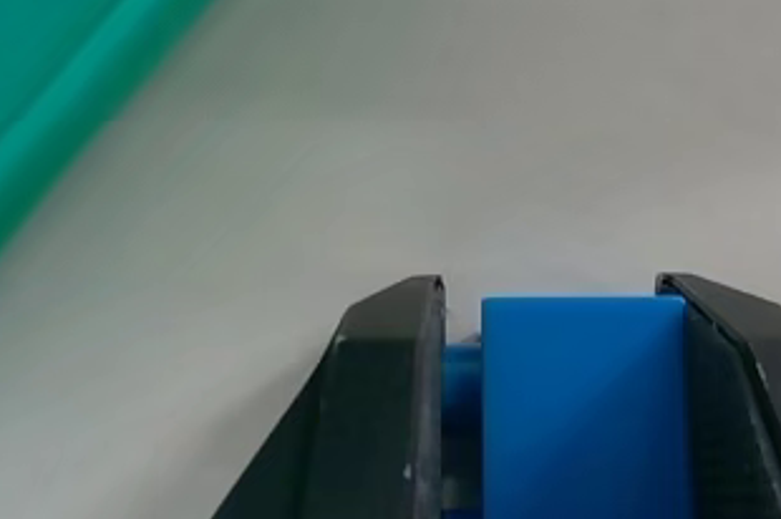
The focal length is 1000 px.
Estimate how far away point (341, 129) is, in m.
0.116
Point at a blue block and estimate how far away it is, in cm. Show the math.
Pixel: (585, 381)
Opposite edges: (484, 477), (689, 477)
Span in the image = 689 − 484 = 205 px
Physical span ≈ 1.7 cm
Depth = focal length × physical span ÷ span in the image = 1000 × 1.7 ÷ 205 = 8.3 cm
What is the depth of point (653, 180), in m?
0.118
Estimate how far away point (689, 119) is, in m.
0.121
